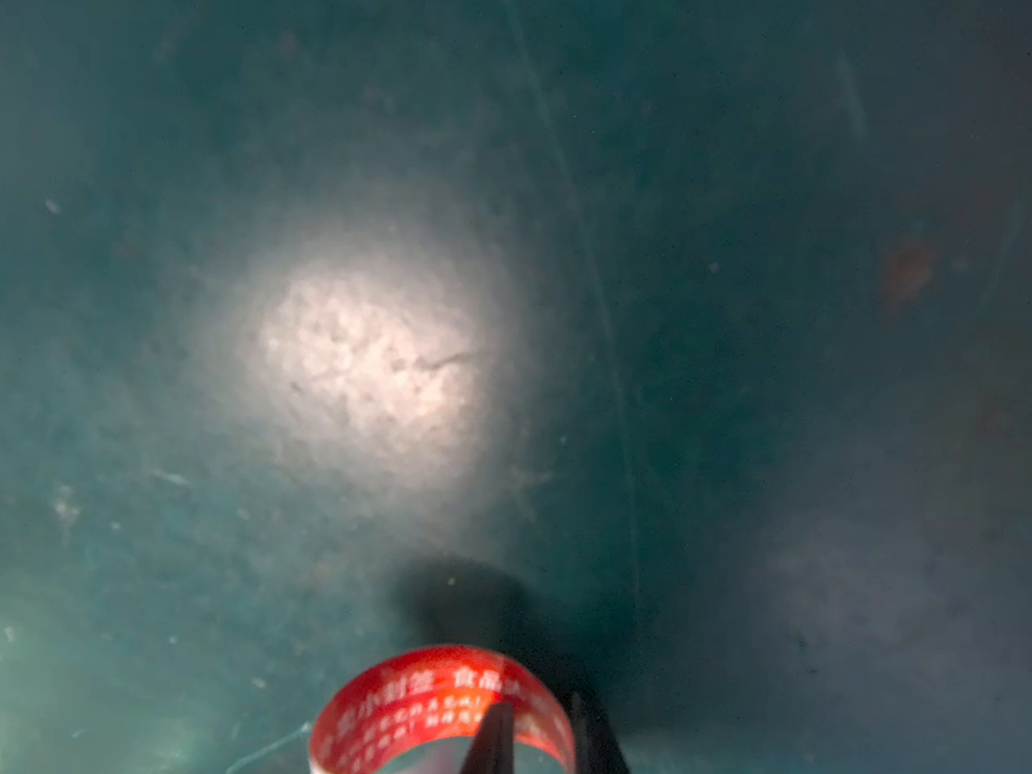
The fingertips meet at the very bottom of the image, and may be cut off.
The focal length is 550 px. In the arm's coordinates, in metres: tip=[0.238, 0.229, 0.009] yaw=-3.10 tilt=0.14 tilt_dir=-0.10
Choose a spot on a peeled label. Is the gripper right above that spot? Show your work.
Peeled label: at (414, 705)
Spot straight below the gripper: (535, 733)
Gap right in the picture ≈ -0.017 m
Gap up in the picture ≈ 0.015 m
Picture right, in the arm's axes = (cos(yaw), sin(yaw)) = (cos(-3.10), sin(-3.10)) = (-0.999, -0.042)
Picture up, in the arm's axes = (-sin(yaw), cos(yaw)) = (0.042, -0.999)
Move = gap right · picture right + gap up · picture up = -0.017 · (-0.999, -0.042) + 0.015 · (0.042, -0.999) = (0.018, -0.014) m
Target = tip + move = (0.238, 0.229) + (0.018, -0.014) = (0.256, 0.215) m
Length of the move = √(0.018² + (-0.014)²) = 0.023 m
Lined up (within 0.02 m)? 0.023 ≥ 0.02, so no
